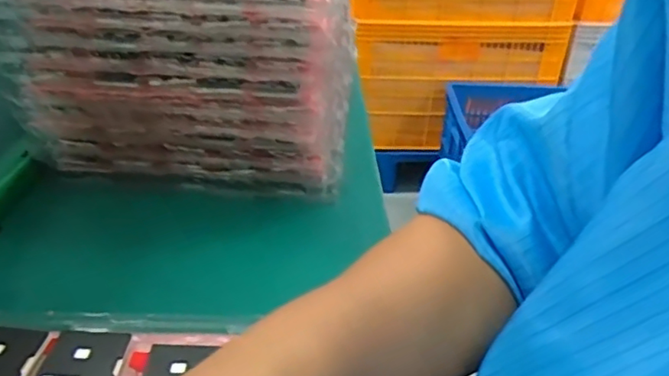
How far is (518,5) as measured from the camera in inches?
60.54

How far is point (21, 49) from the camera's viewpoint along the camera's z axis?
0.411 meters

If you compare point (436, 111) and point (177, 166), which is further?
point (436, 111)

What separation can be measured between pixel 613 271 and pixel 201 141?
0.340 metres

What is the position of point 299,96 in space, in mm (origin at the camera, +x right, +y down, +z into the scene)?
(-27, -68, 439)

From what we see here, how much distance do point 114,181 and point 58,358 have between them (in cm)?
22.7

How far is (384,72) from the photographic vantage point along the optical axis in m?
1.603

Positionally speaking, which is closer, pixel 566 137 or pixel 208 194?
pixel 566 137

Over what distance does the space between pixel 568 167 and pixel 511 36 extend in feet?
4.742

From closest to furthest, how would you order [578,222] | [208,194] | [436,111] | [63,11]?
[578,222]
[63,11]
[208,194]
[436,111]

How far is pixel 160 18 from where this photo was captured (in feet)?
1.363

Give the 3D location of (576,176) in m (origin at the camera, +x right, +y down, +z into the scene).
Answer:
(0.099, -0.004, 0.246)

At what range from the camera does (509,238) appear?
266mm

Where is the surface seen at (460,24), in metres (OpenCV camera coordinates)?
(0.328, -0.428, 1.565)

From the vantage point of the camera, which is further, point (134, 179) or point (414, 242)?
point (134, 179)

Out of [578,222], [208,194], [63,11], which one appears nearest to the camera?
[578,222]

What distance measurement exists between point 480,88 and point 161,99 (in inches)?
52.92

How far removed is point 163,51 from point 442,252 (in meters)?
0.268

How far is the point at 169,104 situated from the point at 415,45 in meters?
1.241

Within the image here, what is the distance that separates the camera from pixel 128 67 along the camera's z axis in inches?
16.78

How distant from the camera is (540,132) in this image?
0.853ft

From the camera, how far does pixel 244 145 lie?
450 mm

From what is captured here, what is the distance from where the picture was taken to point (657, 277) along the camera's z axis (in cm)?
17.8
